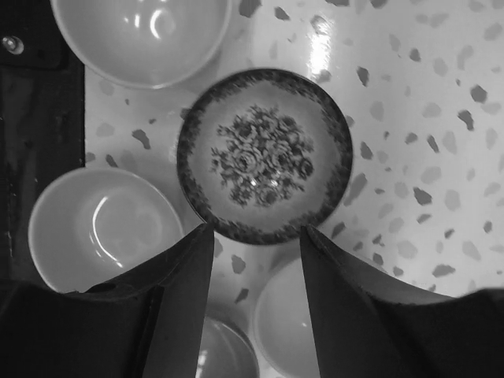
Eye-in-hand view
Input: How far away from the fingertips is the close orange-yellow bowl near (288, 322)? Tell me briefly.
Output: approx 14.6 centimeters
